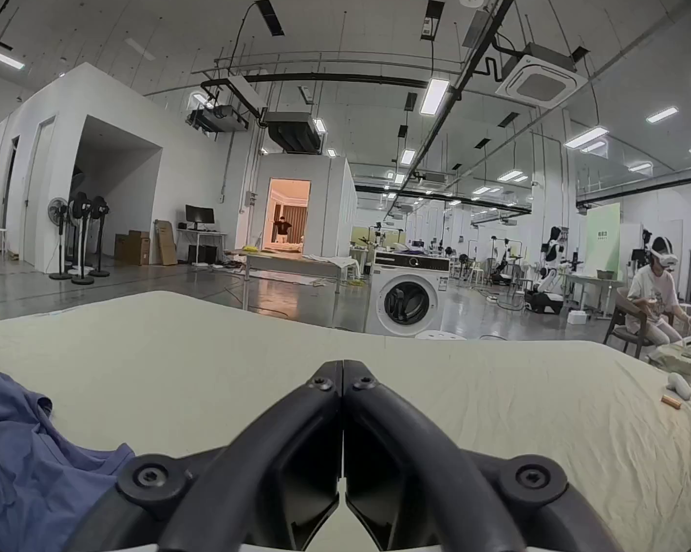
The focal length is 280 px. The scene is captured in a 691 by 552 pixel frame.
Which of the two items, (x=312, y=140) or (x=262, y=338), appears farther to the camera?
(x=312, y=140)

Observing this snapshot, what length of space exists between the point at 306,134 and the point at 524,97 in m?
4.444

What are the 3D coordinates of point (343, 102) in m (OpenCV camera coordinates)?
(-0.042, -5.173, 7.143)

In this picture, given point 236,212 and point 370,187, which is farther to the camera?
point 370,187

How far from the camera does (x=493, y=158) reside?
7.501 m

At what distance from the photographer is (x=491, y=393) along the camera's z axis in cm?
56.1

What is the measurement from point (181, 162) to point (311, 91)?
4.287 metres

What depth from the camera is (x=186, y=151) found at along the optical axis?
15.934ft

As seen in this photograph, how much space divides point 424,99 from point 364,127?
4.679 meters

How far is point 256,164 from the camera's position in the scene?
21.310 ft

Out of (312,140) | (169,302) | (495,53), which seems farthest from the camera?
(312,140)

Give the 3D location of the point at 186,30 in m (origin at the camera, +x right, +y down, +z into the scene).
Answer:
(-3.560, -5.307, 3.715)

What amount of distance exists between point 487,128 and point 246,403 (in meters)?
9.633

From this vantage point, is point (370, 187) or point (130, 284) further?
point (370, 187)

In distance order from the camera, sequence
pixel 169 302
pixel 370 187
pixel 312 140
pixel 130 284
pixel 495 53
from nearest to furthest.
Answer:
pixel 169 302 → pixel 130 284 → pixel 495 53 → pixel 312 140 → pixel 370 187

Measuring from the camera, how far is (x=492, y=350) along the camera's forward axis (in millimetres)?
846

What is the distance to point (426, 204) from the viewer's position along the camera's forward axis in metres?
7.912

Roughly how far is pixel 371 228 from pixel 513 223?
4507 millimetres

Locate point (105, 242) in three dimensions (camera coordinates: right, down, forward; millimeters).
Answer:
(-5108, -548, 4401)

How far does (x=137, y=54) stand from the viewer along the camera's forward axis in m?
4.111

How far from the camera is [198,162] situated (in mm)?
5353

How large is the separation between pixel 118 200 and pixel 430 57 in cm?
743.6

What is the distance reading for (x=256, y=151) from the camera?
20.875 feet
